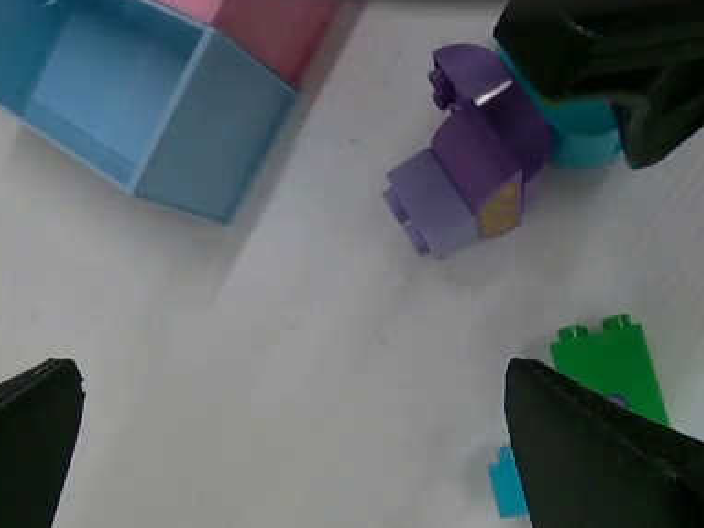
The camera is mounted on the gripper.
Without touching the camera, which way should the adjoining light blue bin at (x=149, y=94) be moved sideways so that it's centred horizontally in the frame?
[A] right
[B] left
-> A
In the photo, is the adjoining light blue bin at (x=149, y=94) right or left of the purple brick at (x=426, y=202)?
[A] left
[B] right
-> A
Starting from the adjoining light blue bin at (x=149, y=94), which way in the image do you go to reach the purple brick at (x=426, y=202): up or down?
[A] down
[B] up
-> A
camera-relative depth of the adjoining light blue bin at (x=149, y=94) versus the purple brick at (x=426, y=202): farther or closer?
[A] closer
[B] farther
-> B
